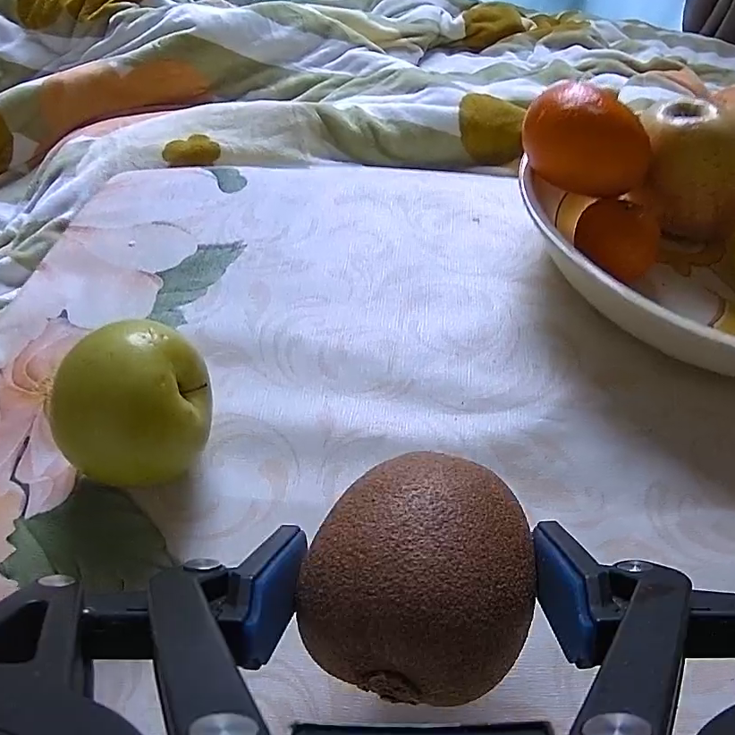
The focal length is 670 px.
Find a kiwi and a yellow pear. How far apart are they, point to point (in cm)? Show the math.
Kiwi: pixel (417, 576), depth ≈ 12.0 cm
Yellow pear: pixel (705, 173), depth ≈ 26.5 cm
Gap in the image plane ≈ 18.1 cm
Depth gap = 26.5 - 12.0 = 14.5 cm
Straight-line distance = √(gap in the image plane² + depth gap²) = √(18.1² + 14.5²) = 23.2 cm
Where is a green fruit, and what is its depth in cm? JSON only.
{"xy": [129, 406], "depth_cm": 18.2}
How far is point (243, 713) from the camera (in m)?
0.065
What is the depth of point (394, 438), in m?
0.225
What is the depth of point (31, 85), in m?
0.713
